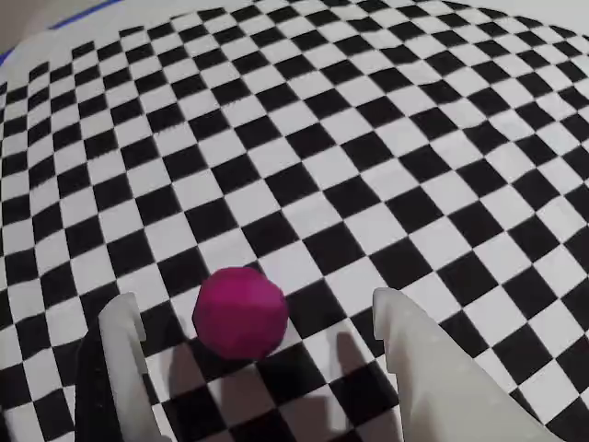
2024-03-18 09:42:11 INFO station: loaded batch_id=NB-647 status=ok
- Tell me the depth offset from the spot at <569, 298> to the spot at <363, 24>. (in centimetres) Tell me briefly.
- Approximately 12.3 centimeters.
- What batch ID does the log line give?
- NB-647
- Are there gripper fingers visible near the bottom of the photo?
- Yes, there are.
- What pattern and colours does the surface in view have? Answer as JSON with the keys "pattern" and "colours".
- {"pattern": "checkered", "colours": ["black", "white"]}
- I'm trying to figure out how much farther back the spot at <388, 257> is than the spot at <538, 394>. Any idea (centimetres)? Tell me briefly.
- Looks like 3.9 centimeters.
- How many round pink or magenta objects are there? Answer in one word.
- One
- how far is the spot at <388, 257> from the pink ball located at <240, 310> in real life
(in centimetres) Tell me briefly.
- Around 7.1 centimeters, point to point.
